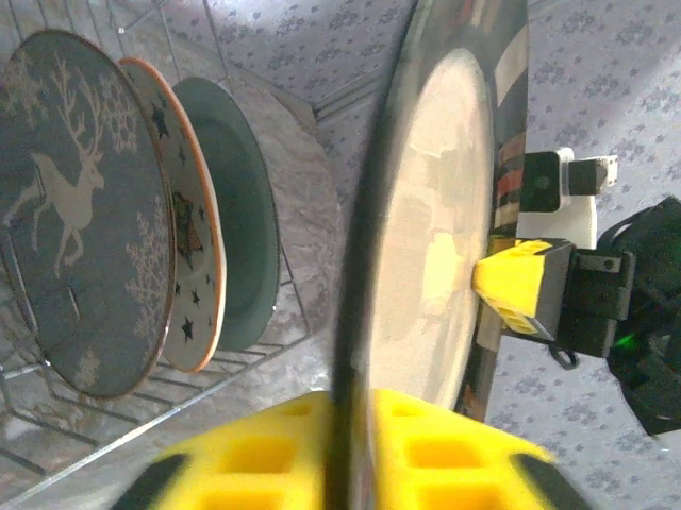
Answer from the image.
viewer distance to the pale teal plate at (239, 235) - 28.2cm
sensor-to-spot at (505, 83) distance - 18.7cm
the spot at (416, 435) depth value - 6.9cm
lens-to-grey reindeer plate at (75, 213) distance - 26.2cm
